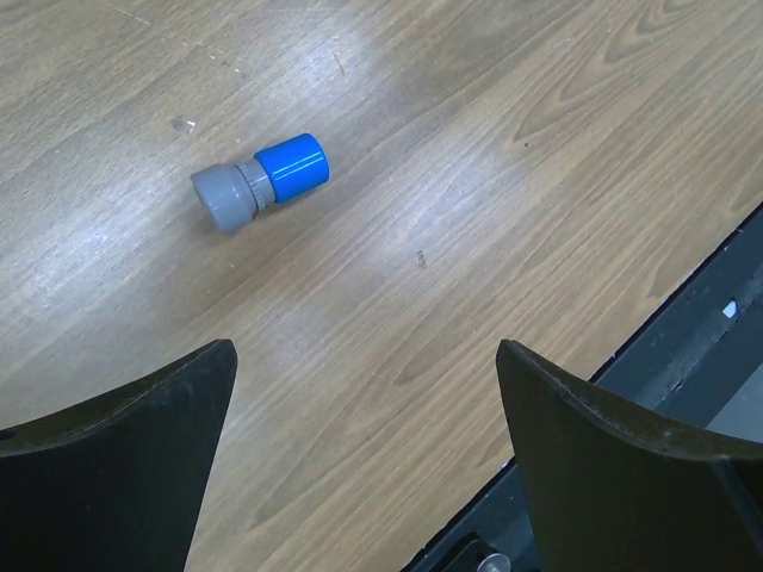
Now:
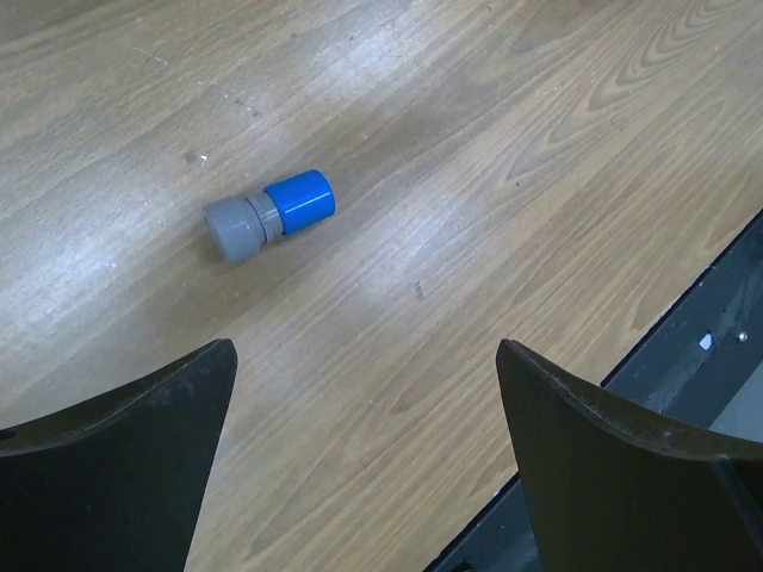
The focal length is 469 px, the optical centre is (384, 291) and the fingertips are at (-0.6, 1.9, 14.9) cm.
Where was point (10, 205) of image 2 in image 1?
out of view
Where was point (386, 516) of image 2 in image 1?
[392, 487]
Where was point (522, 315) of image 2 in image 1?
[532, 283]
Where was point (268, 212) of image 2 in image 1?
[258, 179]
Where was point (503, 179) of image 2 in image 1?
[511, 139]
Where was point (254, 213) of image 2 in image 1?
[244, 181]
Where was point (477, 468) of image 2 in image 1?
[485, 439]
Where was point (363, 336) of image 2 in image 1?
[363, 307]
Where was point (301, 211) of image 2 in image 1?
[293, 177]
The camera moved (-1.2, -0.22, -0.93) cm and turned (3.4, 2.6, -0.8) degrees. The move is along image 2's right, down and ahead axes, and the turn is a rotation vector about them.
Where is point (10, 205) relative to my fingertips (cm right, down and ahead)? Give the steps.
Same point in image 1: out of view, so can't triangulate
Depth ≈ 21.6 cm
Right of the camera ≈ -17.5 cm
Down from the camera ≈ -4.0 cm
Offset = (right, down, depth) − fingertips = (-17.5, -4.0, 21.6) − (-0.6, 1.9, 14.9) = (-16.9, -5.9, 6.7) cm
Is that point where the fingertips would close? no
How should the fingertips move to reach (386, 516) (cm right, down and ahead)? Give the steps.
Same point in image 1: (392, 487)
Lens distortion: small
Corrected for the turn = (392, 487) rotated by (-3.4, -2.6, 0.8) degrees = (368, 521)
Disparity in x = 368 − 386 = -18 px
Pixels from centre = 368 − 384 = -16 px
Depth = (focal length × move right − pixels from centre × move ahead) ÷ disparity = (469 × (-1.2) − (-16) × (-0.93)) ÷ (-18) = (-562.8 − 14.88) ÷ (-18) = -577.68 ÷ (-18) = 32.1 cm
Right of the camera = (x − centre x) × depth ÷ focal length = (386 − 384) × 32.1 ÷ 469 = 0.1 cm
Down from the camera = (y − centre y) × depth ÷ focal length = (516 − 291) × 32.1 ÷ 469 = 15.4 cm
Offset = (right, down, depth) − fingertips = (0.1, 15.4, 32.1) − (-0.6, 1.9, 14.9) = (0.7, 13.5, 17.2) cm
Is that point where the fingertips would close? no
